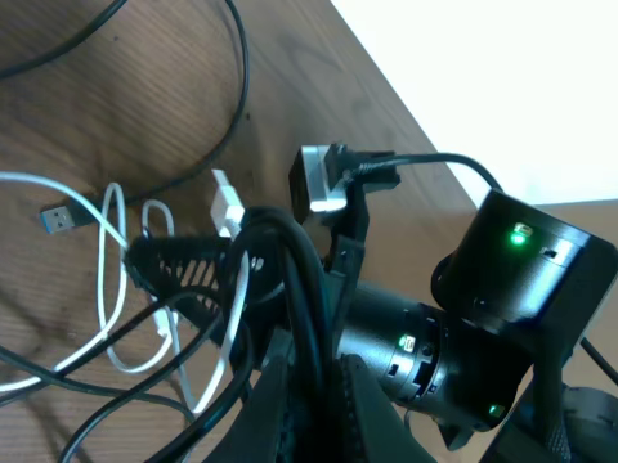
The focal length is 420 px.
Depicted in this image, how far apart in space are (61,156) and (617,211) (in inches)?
36.40

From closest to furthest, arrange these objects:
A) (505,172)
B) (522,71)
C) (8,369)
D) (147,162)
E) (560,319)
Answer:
(560,319) → (8,369) → (147,162) → (522,71) → (505,172)

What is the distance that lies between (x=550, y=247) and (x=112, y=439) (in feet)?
0.89

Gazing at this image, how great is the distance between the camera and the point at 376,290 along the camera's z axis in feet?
0.67

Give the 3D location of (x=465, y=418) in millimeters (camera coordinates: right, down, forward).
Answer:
(76, 91, 200)

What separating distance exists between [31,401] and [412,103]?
1.942 ft

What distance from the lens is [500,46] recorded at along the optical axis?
50.3 cm

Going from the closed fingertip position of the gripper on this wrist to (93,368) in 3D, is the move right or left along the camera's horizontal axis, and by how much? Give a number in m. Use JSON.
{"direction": "left", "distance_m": 0.131}

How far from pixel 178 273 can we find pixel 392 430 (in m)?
0.17

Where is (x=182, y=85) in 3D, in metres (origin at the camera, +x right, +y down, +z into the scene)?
(-0.094, -0.108, 0.311)

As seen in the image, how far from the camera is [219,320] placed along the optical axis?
19.2cm

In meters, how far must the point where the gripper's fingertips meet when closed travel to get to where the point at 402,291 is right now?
0.54

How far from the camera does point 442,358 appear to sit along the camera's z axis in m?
0.20

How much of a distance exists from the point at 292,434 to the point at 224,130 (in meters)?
0.30

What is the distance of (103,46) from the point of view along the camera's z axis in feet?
0.87

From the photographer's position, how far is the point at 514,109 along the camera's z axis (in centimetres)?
60.9

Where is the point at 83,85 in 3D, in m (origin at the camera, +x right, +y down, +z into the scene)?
(-0.137, -0.088, 0.254)

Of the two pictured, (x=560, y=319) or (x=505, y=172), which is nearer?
(x=560, y=319)

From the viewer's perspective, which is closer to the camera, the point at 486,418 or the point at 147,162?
the point at 486,418

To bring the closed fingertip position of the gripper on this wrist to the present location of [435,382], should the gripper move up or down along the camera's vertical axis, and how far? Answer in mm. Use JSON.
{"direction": "down", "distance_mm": 37}

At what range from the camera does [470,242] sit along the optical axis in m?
0.20

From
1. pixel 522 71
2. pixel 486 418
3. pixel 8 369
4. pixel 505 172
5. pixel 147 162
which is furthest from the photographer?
pixel 505 172

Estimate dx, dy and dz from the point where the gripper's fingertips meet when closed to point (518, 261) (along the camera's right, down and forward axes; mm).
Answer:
(92, -20, 88)

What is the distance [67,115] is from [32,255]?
0.08m

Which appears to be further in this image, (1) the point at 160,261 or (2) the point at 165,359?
(2) the point at 165,359

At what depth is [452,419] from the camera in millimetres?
203

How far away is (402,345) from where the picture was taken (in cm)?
19.3
